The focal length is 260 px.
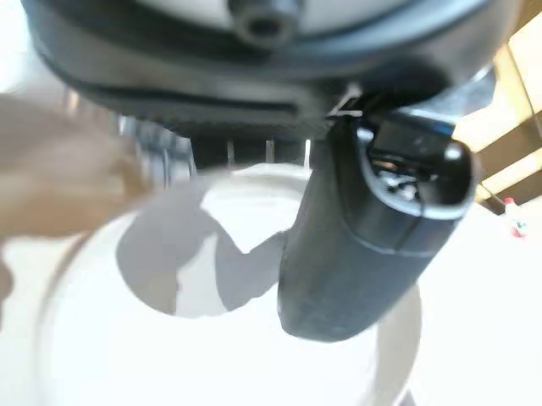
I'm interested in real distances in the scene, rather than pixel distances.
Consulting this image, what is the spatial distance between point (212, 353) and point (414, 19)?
0.524 ft

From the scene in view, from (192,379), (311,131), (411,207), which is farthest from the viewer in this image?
(192,379)

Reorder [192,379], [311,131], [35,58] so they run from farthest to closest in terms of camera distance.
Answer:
[35,58], [192,379], [311,131]

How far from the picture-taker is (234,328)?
5.89 inches

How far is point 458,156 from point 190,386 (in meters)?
0.155

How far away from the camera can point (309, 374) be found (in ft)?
0.465

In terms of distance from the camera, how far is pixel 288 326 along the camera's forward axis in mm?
84

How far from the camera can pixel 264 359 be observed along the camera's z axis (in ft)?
0.477

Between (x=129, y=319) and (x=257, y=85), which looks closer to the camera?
(x=257, y=85)

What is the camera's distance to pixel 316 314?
0.236 ft

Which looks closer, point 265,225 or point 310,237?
point 310,237

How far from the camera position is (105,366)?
0.126 metres

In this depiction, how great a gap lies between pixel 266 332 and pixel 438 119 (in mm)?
139

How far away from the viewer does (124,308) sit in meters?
0.136

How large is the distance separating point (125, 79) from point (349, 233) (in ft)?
0.175

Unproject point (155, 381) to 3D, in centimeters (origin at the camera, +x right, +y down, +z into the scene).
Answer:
(-6.5, 8.4, 13.0)

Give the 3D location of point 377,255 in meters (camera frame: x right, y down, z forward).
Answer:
(0.020, 0.009, 0.054)

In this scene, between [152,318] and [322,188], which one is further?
[152,318]

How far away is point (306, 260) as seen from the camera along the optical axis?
0.067 meters

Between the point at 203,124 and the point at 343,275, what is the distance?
52mm

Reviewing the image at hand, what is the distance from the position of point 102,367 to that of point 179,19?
0.154 meters

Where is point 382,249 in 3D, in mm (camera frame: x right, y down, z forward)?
(20, 7, 52)
